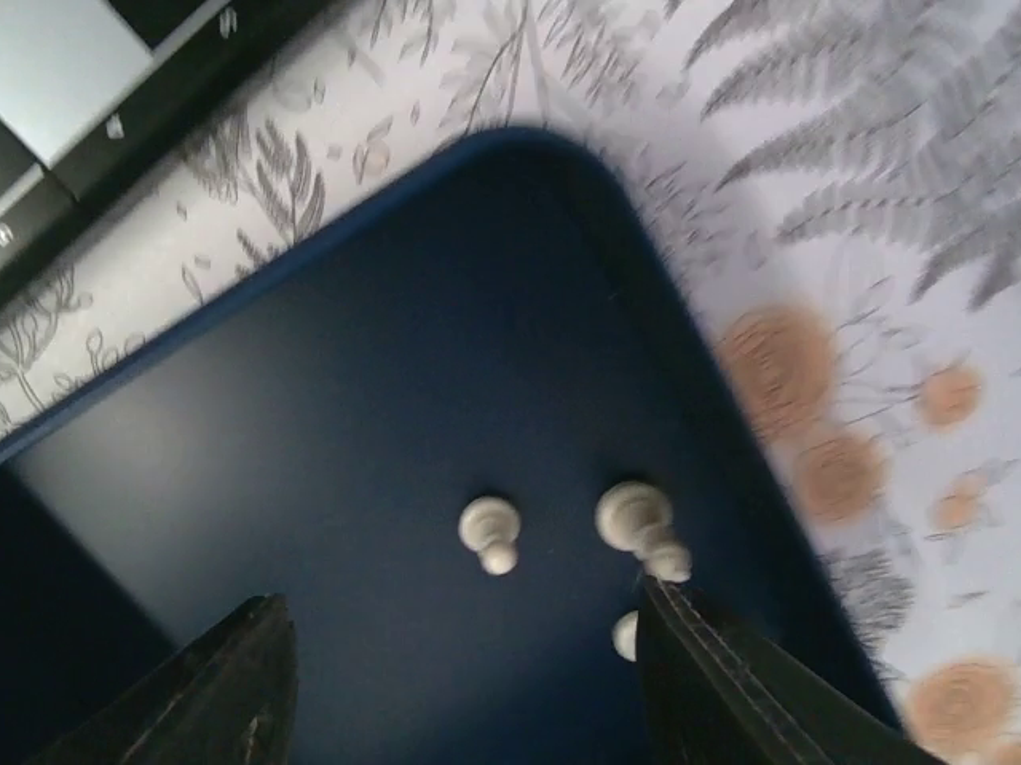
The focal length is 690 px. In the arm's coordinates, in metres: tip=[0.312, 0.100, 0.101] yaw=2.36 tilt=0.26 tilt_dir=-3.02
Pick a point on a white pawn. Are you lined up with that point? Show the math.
White pawn: at (490, 518)
Spot straight below the gripper: (430, 436)
Gap right in the picture ≈ 0.016 m
Gap up in the picture ≈ -0.023 m
Picture right, in the arm's axes = (cos(yaw), sin(yaw)) = (cos(2.36), sin(2.36)) = (-0.710, 0.704)
Picture up, in the arm's axes = (-sin(yaw), cos(yaw)) = (-0.704, -0.710)
Move = gap right * picture right + gap up * picture up = 0.016 * (-0.710, 0.704) + (-0.023) * (-0.704, -0.710) = (0.005, 0.028) m
Target = tip + move = (0.312, 0.100) + (0.005, 0.028) = (0.317, 0.128) m
Length of the move = sqrt(0.005^2 + 0.028^2) = 0.028 m
Lined up (within 0.02 m)? 0.028 >= 0.02, so no
